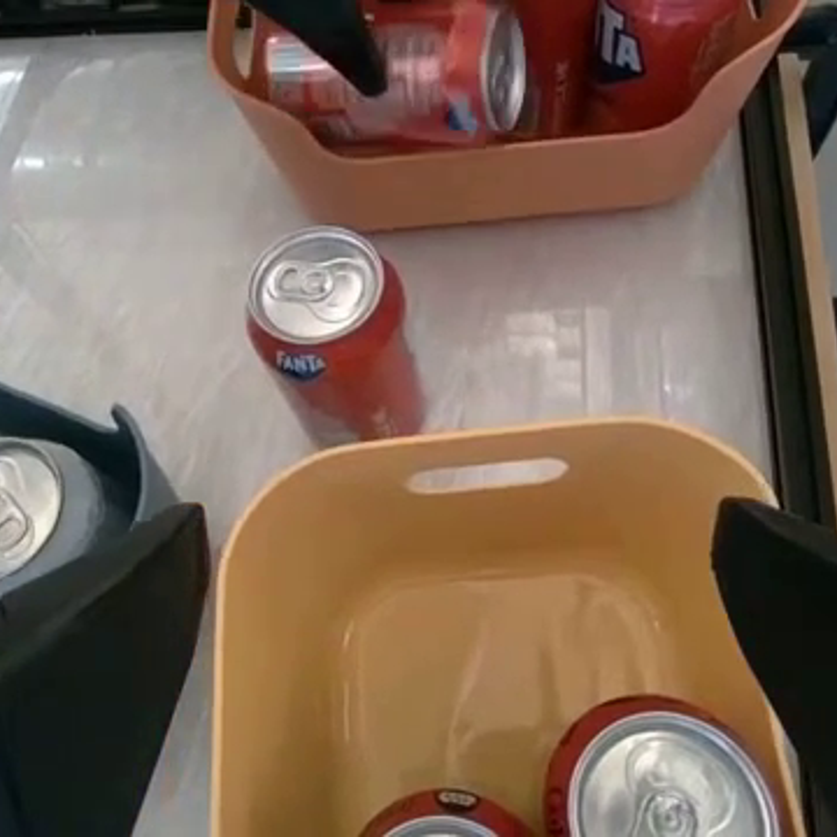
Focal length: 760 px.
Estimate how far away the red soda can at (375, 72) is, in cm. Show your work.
Physical size ≈ 12.8 cm
Opposite edges: (266, 72), (524, 72)
Size in the image = 524 − 266 = 258 px
Depth = focal length × physical size / size in the image = 760 × 12.8 / 258 = 37.7 cm
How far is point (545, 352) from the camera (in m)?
0.415
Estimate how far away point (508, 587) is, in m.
0.360
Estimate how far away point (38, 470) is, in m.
0.282
